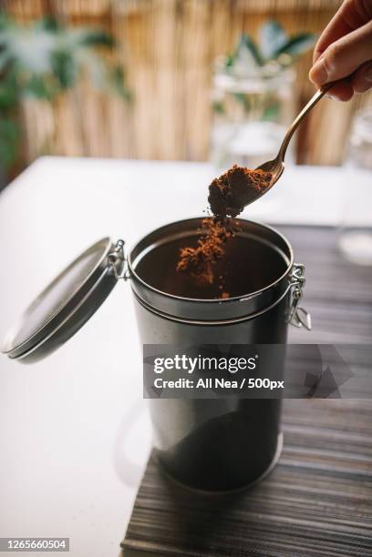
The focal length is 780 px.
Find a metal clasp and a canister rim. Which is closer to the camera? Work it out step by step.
Metal clasp: at (296, 297), depth ≈ 51.4 cm
Canister rim: at (214, 300), depth ≈ 46.3 cm
Compare the depths: 46.3 < 51.4
Answer: canister rim
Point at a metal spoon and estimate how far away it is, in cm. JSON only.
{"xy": [280, 156], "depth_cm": 56.3}
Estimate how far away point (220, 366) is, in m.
0.49
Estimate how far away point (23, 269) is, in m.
0.78
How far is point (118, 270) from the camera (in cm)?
52.8
